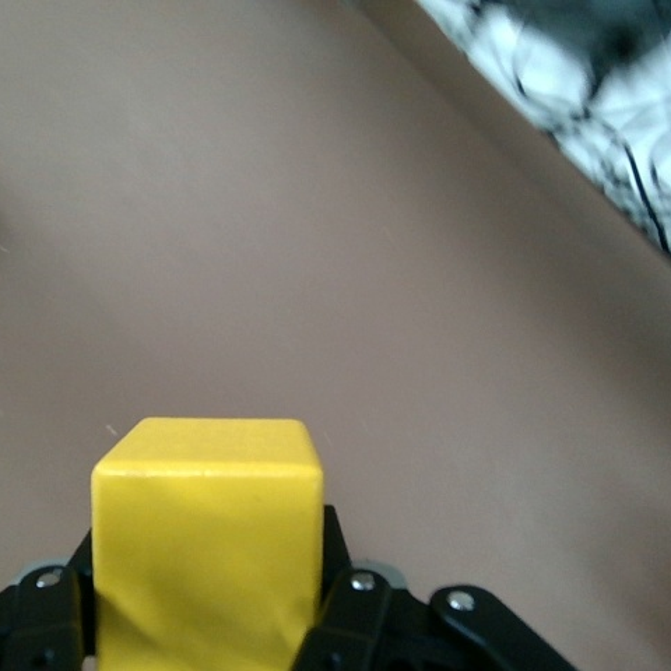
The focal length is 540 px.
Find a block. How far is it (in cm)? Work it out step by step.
Location: (207, 513)
Edge pixels: (92, 544), (320, 544)
Span in the image = 320 - 92 = 228 px
Real span ≈ 5.1 cm
Distance = focal length * real span / span in the image = 540 * 5.1 / 228 = 12.1 cm
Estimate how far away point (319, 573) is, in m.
0.123
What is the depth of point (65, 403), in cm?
48.1
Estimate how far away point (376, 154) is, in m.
0.483
